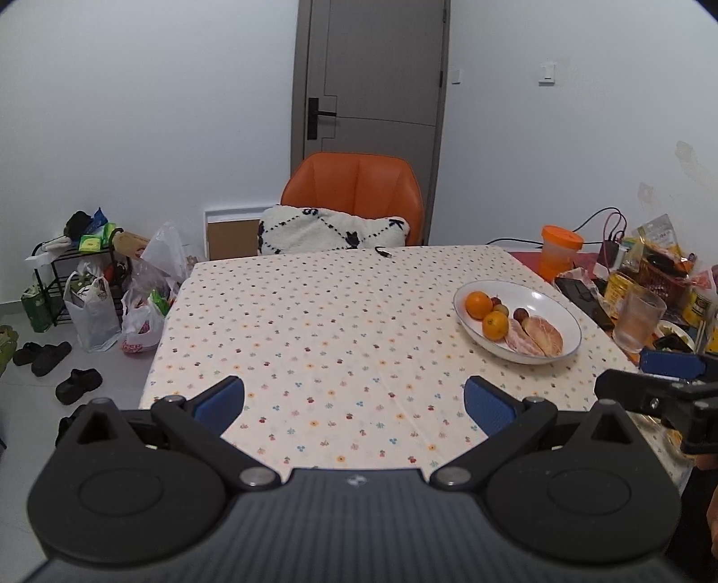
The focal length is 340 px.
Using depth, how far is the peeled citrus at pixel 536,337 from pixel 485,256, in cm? Roughly 34.5 cm.
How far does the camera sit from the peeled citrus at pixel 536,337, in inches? It's about 16.6 in away.
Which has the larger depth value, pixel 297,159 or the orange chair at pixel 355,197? That's pixel 297,159.
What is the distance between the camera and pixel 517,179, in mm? 1285 mm, roughly.
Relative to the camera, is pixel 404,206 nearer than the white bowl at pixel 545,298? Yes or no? No
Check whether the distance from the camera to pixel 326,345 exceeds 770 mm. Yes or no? No
